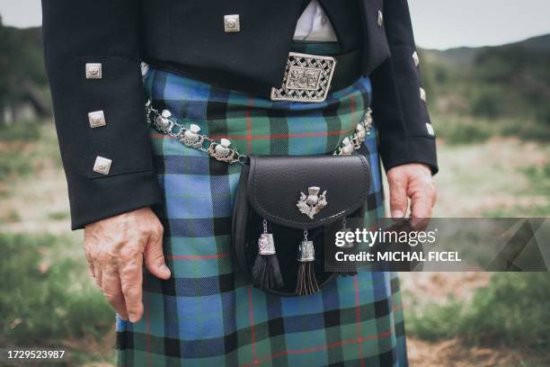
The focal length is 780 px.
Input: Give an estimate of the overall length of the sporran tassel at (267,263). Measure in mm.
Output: 109 mm.
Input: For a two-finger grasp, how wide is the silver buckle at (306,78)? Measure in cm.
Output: 9.3 cm.
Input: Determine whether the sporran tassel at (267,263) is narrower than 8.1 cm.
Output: Yes.
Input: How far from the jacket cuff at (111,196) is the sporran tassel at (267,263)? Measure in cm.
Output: 26.7 cm.
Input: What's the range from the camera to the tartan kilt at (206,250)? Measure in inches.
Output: 49.2 in.
